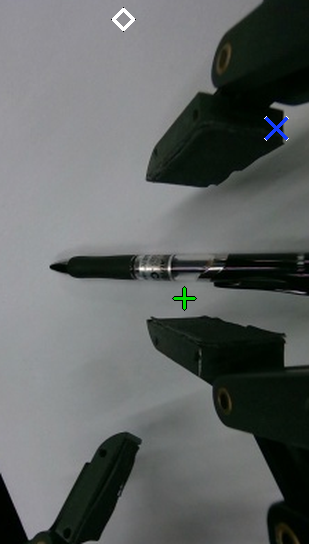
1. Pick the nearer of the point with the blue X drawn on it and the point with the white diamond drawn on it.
the point with the blue X drawn on it
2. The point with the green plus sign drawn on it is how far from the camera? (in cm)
14.0 centimetres
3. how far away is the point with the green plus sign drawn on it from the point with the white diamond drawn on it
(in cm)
12.8 centimetres
